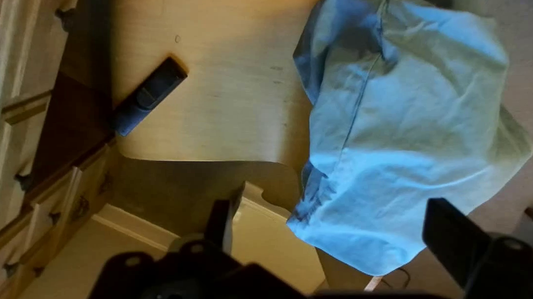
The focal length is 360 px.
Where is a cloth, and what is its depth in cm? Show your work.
Location: (419, 139)
Endpoints: (310, 129), (528, 138)
Span in the image = √((528 − 310)² + (138 − 129)²) = 218 px
True span ≈ 21.7 cm
Distance from the camera = focal length × true span / span in the image = 360 × 21.7 / 218 = 35.8 cm
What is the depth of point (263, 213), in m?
1.158
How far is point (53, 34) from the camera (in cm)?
45.7
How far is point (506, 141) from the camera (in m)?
0.346
